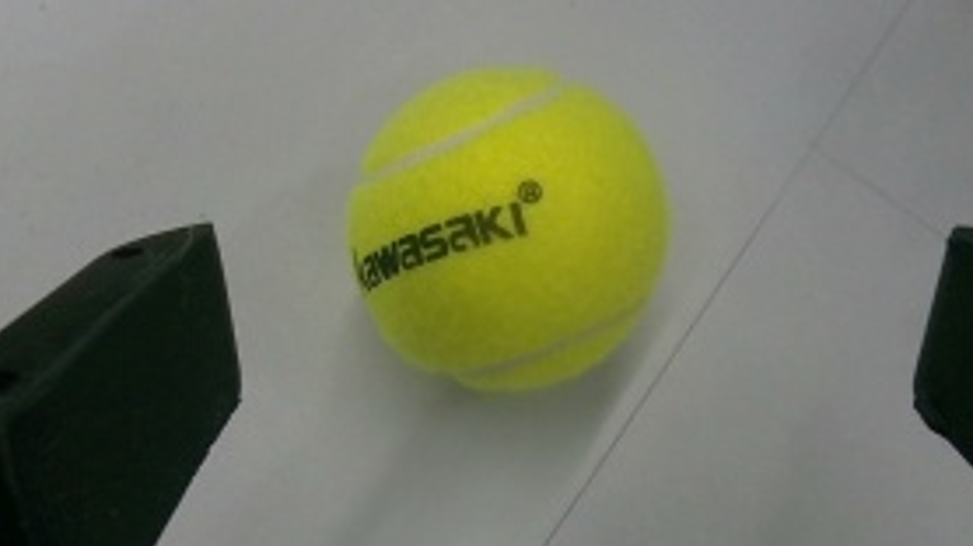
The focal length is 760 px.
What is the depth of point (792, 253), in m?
0.212
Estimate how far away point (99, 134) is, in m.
0.191
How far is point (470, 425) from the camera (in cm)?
18.2
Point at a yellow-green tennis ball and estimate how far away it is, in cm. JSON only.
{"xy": [509, 201], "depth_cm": 13.0}
